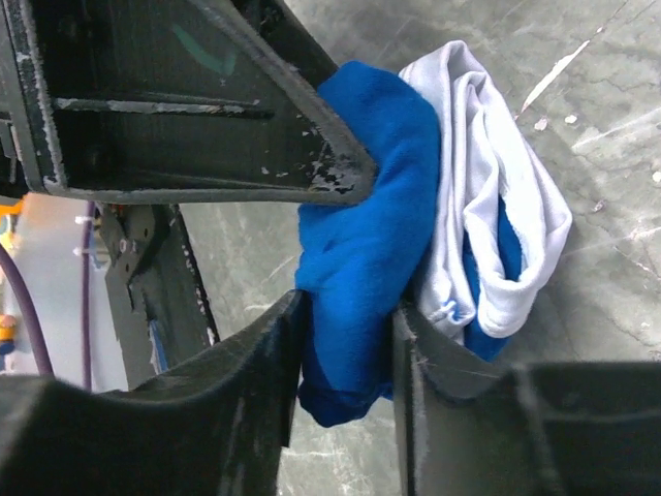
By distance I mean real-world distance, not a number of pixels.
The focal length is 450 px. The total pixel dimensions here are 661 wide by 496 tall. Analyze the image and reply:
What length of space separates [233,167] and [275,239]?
0.105 metres

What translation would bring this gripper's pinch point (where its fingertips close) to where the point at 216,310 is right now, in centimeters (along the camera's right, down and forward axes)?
(-7.2, 1.8, 11.5)

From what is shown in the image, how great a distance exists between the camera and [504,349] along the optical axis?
5.21 inches

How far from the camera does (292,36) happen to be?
161 mm

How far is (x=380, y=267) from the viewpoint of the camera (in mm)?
118

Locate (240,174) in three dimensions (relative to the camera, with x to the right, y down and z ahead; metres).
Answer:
(-0.024, -0.020, 0.124)

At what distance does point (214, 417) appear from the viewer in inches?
2.64

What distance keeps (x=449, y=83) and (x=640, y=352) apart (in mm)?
92

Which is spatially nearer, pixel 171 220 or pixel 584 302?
pixel 584 302

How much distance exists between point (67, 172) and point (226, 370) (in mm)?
67

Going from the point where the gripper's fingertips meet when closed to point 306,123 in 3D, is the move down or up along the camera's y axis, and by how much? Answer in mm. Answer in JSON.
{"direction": "up", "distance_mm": 50}

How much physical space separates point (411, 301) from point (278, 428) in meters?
0.051

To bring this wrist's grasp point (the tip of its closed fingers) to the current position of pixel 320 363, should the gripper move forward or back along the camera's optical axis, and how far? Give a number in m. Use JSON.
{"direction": "back", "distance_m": 0.026}

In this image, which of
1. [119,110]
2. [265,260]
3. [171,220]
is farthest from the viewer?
[171,220]

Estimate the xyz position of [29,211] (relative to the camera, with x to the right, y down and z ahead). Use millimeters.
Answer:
(-445, -54, 696)

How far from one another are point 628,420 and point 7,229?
92.4 centimetres

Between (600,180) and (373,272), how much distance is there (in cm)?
6.7

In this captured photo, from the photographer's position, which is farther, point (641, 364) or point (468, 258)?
point (468, 258)

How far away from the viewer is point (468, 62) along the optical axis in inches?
5.58

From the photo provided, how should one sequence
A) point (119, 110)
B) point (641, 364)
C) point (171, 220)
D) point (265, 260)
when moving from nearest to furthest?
point (641, 364), point (119, 110), point (265, 260), point (171, 220)

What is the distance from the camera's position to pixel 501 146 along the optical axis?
126 mm

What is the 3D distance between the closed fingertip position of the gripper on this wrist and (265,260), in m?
0.091

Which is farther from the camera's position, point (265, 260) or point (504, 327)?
point (265, 260)

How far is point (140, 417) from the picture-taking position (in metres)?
0.047

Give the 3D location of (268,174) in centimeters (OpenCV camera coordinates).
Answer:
(-1.7, -2.0, 12.4)

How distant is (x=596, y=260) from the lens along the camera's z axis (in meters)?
0.115

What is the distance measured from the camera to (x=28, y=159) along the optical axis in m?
0.113
